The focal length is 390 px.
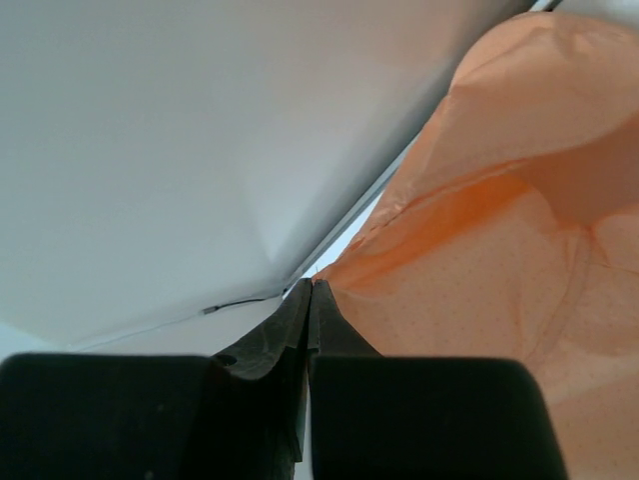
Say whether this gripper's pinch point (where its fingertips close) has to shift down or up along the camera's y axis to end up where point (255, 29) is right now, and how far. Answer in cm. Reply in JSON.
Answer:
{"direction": "up", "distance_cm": 15.4}

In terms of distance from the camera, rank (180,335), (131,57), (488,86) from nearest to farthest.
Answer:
(131,57), (488,86), (180,335)

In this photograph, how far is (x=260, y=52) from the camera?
273mm

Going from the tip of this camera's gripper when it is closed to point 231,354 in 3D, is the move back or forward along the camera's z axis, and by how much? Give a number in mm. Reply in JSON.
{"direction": "back", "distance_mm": 71}

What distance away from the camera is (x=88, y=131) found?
0.274m

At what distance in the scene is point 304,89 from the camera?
13.05 inches

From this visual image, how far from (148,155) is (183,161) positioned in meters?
0.034

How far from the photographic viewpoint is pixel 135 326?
0.779m

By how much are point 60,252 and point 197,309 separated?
1.481ft

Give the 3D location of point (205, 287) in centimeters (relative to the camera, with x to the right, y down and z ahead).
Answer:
(-22.9, 9.3, 72.8)

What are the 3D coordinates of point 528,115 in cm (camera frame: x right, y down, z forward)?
(14.0, -8.5, 27.1)

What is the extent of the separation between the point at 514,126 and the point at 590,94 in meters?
0.048

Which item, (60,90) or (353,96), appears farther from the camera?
(353,96)

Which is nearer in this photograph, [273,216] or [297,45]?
[297,45]

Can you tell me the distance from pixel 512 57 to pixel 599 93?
60 mm

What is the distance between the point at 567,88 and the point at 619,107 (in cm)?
3.3

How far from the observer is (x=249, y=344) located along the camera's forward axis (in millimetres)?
84

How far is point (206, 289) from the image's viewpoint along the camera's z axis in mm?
744

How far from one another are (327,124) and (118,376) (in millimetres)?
387

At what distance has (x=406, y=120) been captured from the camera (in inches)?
17.74

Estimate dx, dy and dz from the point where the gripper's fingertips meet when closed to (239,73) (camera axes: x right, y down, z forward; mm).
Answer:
(-59, -138, 135)

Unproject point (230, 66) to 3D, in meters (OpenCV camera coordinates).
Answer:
(-0.069, -0.120, 0.274)

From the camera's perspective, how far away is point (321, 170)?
488 mm

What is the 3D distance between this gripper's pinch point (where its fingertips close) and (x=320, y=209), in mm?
457

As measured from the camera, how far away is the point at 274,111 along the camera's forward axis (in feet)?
1.125

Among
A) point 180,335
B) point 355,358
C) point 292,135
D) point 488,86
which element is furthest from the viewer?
point 180,335

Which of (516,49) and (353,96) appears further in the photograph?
(353,96)
